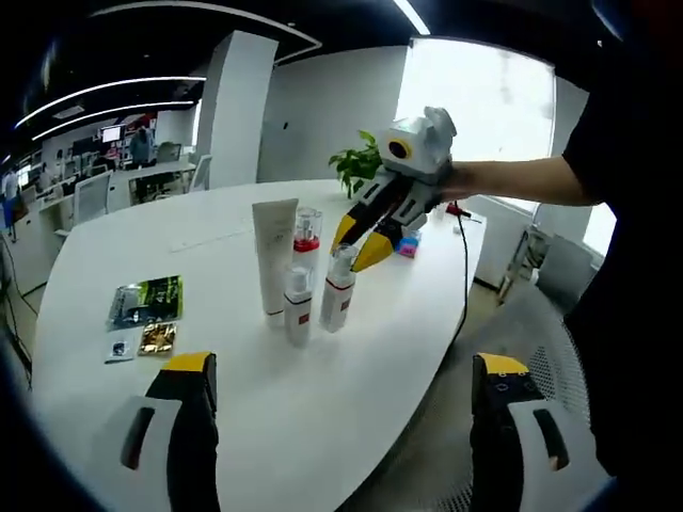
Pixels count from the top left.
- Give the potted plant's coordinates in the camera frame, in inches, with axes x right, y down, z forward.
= [2.0, -16.9, 39.5]
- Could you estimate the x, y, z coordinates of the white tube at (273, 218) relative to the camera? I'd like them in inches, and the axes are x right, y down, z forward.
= [-3.2, -1.7, 9.5]
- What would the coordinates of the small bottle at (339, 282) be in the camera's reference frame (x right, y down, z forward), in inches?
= [-0.3, 1.1, 9.7]
